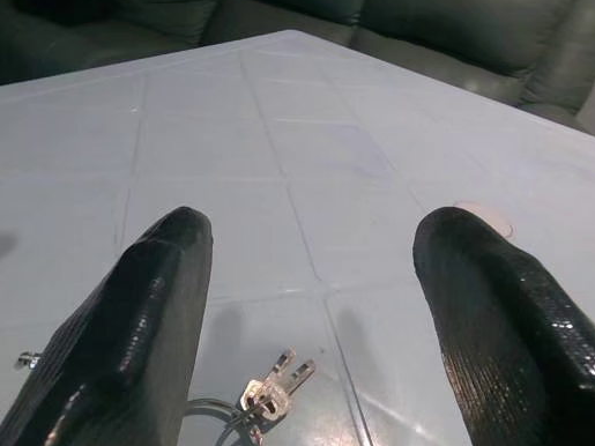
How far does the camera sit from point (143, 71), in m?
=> 0.463
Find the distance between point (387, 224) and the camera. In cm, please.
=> 33.5
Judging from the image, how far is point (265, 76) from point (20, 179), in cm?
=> 33.1
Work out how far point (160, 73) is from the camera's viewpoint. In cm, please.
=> 46.8
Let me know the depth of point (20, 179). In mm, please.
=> 271
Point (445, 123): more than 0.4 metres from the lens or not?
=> Yes
